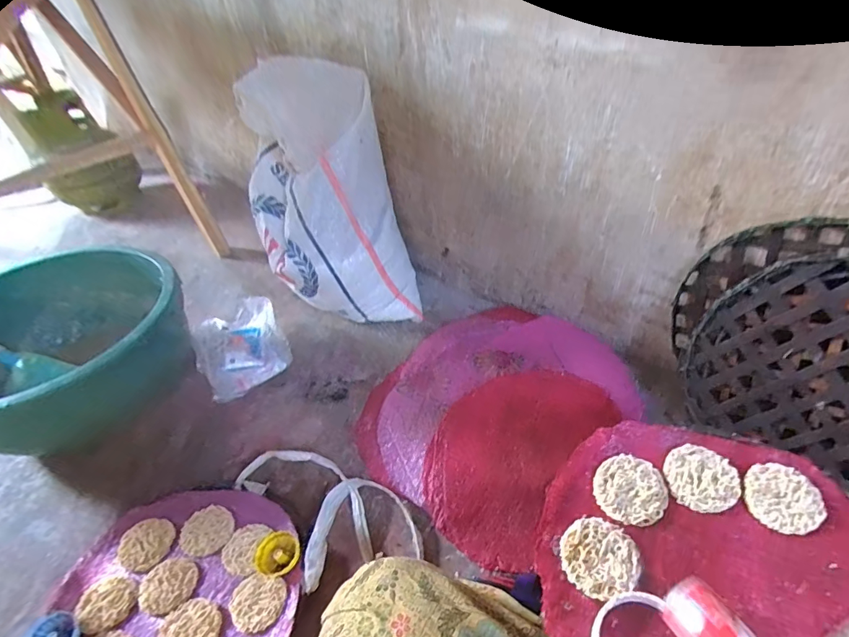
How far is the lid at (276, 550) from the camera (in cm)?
65.4
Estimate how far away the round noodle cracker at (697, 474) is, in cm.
49.1
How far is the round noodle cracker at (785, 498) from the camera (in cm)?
46.9
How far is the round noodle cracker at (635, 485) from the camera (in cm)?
48.7
